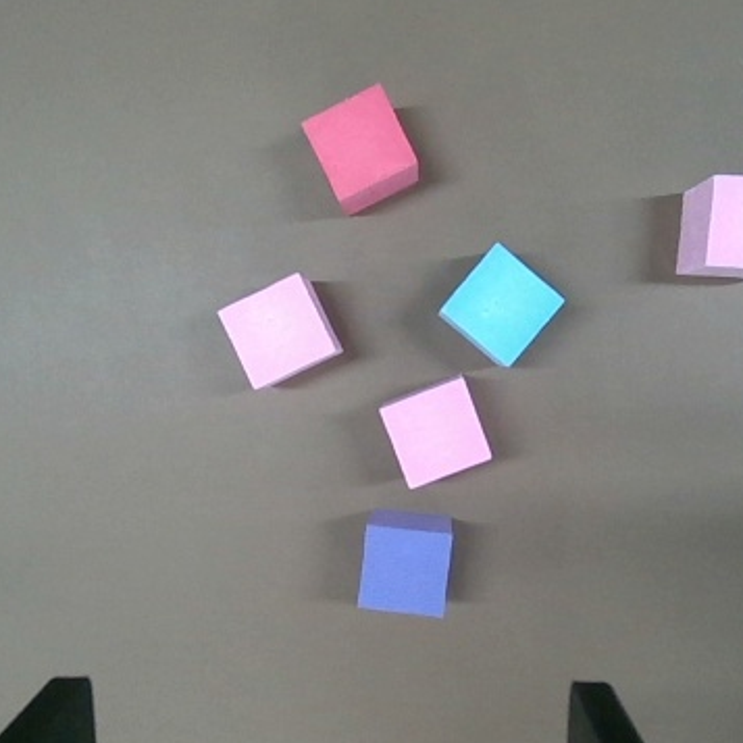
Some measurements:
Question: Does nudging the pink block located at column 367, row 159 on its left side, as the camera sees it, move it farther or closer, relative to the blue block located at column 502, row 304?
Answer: closer

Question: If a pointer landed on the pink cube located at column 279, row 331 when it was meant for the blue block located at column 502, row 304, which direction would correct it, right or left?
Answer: right

